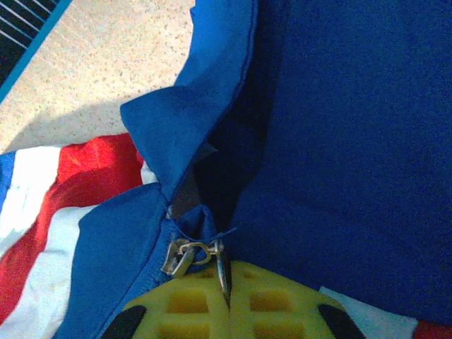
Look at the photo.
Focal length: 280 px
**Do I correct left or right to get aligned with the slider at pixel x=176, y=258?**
left

